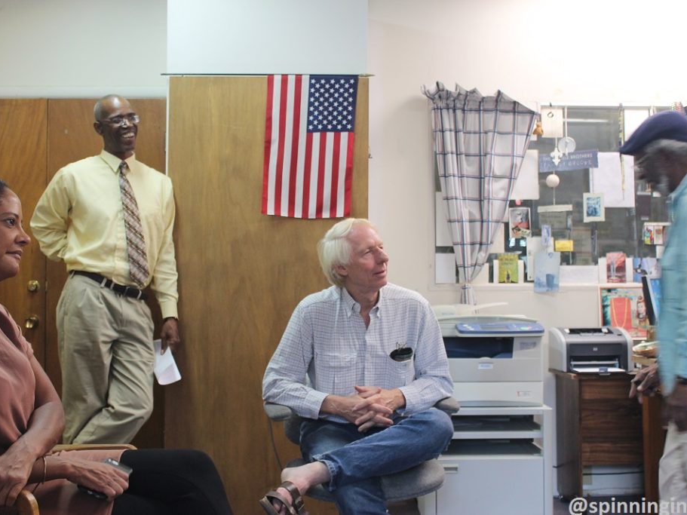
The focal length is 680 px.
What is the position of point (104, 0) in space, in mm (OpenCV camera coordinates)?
(-1372, -1475, 3860)

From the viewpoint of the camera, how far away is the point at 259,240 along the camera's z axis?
3325mm

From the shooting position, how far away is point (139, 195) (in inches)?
124

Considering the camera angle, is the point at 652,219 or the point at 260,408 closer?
the point at 260,408

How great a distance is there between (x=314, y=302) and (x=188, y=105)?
138cm

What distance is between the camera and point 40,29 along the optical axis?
3.85 meters

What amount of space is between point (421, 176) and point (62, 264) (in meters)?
2.07

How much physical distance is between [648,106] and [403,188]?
1.56 meters

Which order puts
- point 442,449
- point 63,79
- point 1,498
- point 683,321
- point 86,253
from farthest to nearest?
point 63,79 > point 86,253 > point 442,449 > point 683,321 > point 1,498

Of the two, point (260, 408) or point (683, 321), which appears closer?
point (683, 321)

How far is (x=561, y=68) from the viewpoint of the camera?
4.09m

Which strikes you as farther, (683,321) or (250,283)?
(250,283)

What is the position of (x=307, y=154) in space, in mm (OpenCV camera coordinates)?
(-180, -512, 3346)

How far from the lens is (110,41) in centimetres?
384

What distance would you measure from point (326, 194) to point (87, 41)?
1.73m

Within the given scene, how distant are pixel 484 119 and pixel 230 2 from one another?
158cm

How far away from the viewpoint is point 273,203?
10.9ft

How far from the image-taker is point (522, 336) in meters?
3.24

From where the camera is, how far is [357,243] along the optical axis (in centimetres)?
247

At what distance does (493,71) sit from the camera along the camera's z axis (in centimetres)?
406

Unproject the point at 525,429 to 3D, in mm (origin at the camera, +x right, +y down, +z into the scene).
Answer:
(876, 826, 3256)

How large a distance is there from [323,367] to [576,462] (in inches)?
71.7

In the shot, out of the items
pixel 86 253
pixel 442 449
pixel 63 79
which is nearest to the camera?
pixel 442 449
